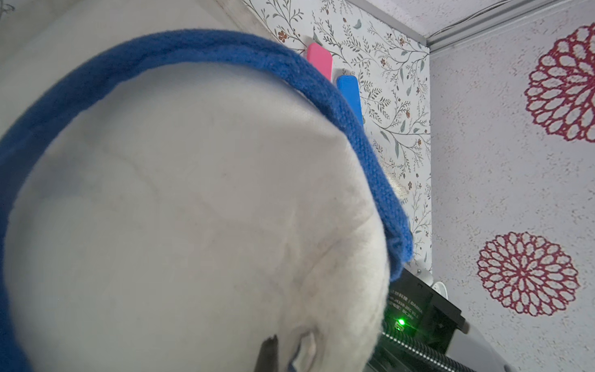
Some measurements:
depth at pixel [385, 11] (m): 0.588
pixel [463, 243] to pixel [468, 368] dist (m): 0.589
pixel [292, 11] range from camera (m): 0.416
